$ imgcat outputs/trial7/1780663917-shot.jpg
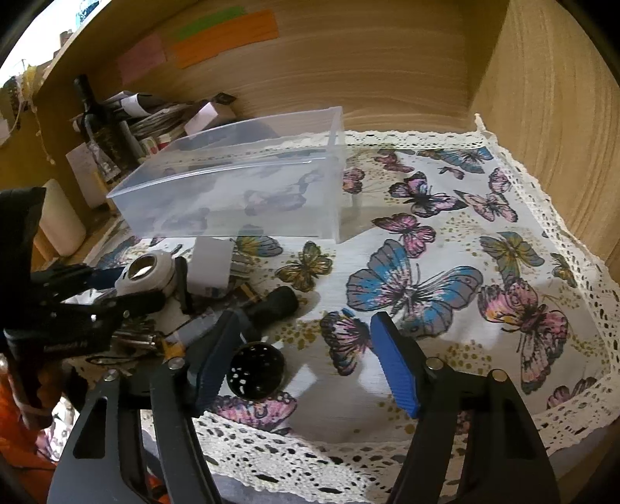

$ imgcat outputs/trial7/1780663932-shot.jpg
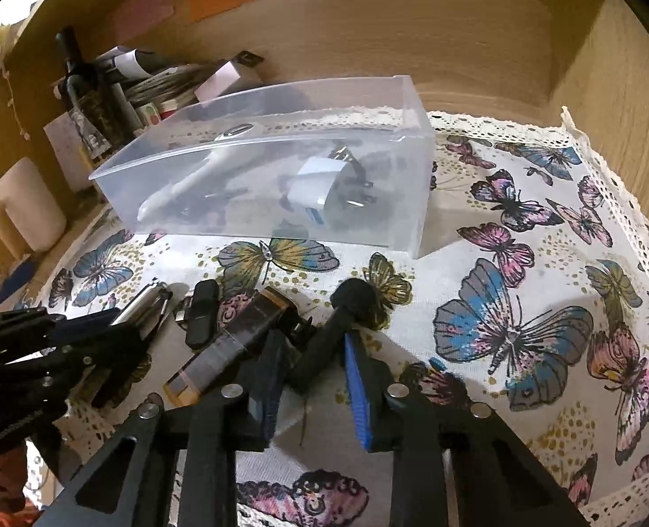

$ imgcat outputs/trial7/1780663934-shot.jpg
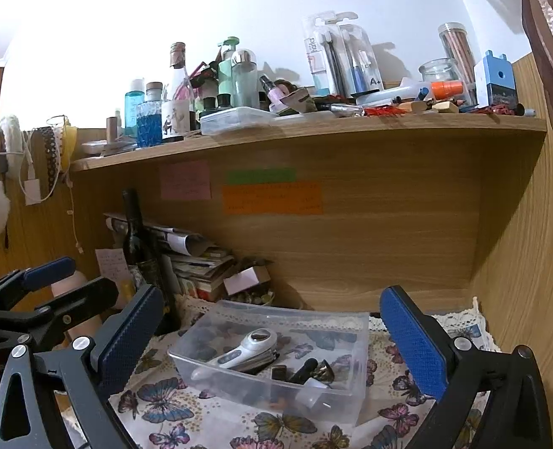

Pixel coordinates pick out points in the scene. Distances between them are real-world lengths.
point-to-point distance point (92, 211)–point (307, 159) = 18.3 in.
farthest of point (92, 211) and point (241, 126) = Point (92, 211).
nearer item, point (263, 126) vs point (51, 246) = Point (263, 126).
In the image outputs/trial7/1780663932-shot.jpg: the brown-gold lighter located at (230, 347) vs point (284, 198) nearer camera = The brown-gold lighter located at (230, 347).
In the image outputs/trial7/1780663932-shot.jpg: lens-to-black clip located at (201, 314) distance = 5.5 in.
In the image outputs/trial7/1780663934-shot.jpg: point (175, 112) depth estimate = 12.7 in.
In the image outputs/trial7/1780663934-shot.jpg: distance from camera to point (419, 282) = 17.8 in.
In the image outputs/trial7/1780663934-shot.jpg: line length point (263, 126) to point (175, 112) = 6.0 in.
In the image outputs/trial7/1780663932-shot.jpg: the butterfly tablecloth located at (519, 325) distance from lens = 4.4 in.
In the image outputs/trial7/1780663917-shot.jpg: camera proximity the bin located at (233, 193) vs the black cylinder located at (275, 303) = The black cylinder.
